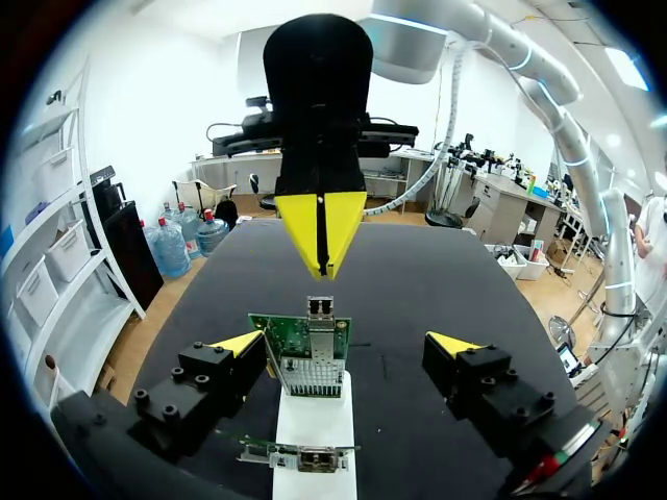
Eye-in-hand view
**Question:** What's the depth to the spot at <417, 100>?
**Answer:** The camera is 2.14 metres from the spot at <417, 100>.

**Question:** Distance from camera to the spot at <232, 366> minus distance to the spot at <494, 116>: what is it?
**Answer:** Close to -1.91 metres.

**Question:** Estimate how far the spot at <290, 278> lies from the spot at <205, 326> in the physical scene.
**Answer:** approx 0.17 metres

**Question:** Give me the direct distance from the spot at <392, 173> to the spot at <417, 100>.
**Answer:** Roughly 1.06 metres.

